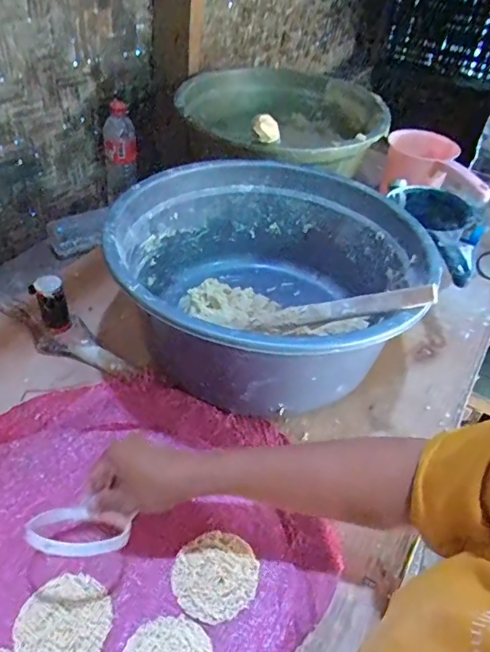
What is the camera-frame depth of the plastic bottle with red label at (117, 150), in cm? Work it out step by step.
Edges: (115, 98), (124, 191)
True size across the line of sight ≈ 19.8 cm
Size in pixels = √((124 − 115)² + (191 − 98)²) = 93 px
Focal length ≈ 490 px
Depth = focal length × true size / size in pixels = 490 × 19.8 / 93 = 104.3 cm
